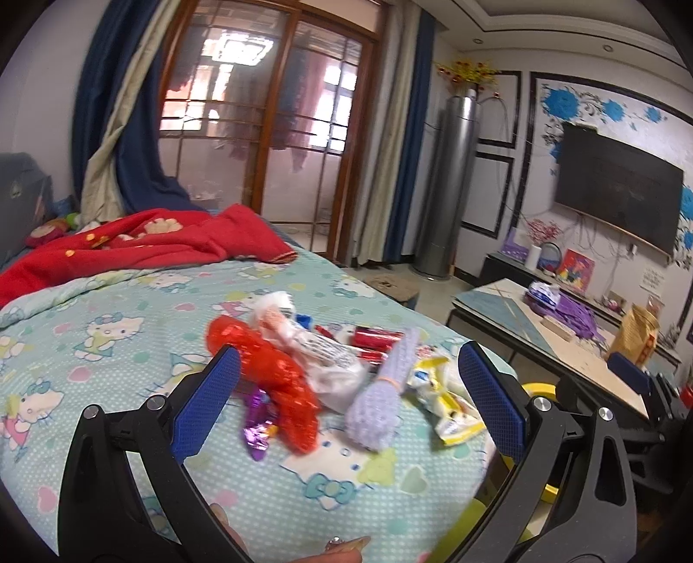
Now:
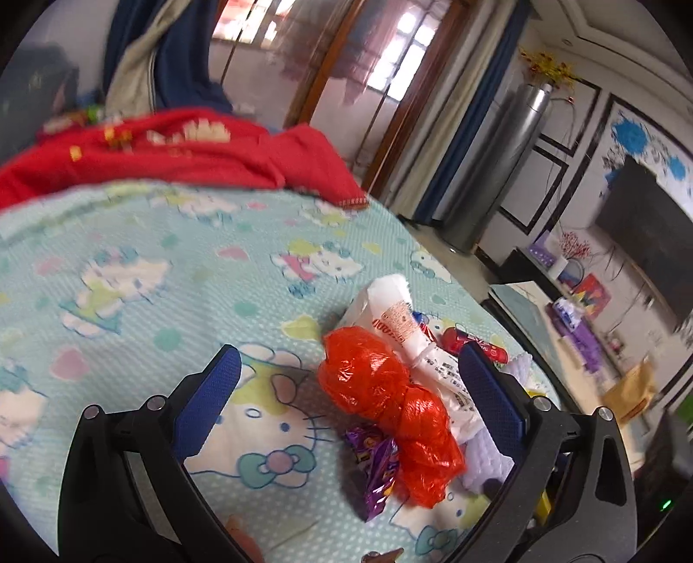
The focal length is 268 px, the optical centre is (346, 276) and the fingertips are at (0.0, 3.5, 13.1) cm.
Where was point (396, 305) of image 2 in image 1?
[269, 307]
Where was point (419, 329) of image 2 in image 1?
[290, 321]
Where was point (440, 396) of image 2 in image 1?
[306, 363]
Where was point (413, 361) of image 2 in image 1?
[286, 343]
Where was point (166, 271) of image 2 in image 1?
[141, 322]
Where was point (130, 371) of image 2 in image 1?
[118, 374]
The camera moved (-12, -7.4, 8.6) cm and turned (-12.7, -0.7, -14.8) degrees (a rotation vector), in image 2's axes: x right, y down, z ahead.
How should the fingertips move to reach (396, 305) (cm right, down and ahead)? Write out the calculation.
Match in image 1: (269, 307)
Lens distortion: small
Corrected for the turn = (269, 307) rotated by (12.7, 0.7, 14.8) degrees = (274, 228)
Parallax in x = 274 − 396 = -122 px
Pixels from centre = 274 − 346 = -72 px
Depth = (focal length × move right − pixels from centre × move ahead) ÷ parallax = (268 × (-12) − (-72) × 8.6) ÷ (-122) = (-3216 − (-619.2)) ÷ (-122) = -2596.8 ÷ (-122) = 21.3 cm
Right of the camera = (x − centre x) × depth ÷ focal length = (396 − 346) × 21.3 ÷ 268 = 4.0 cm
Down from the camera = (y − centre y) × depth ÷ focal length = (305 − 276) × 21.3 ÷ 268 = 2.3 cm
Offset = (right, down, depth) − fingertips = (4.0, 2.3, 21.3) − (0.0, 3.5, 13.1) = (4.0, -1.2, 8.2) cm
Would the fingertips close on that exact spot? no
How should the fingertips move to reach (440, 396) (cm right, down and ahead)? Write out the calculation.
Match in image 1: (306, 363)
Lens distortion: too large to triangulate
Depth by eye ≈ 17.0 cm
Right of the camera ≈ 6.8 cm
Down from the camera ≈ 8.7 cm
Offset = (right, down, depth) − fingertips = (6.8, 8.7, 17.0) − (0.0, 3.5, 13.1) = (6.8, 5.2, 3.9) cm
Would the fingertips close on that exact spot? no
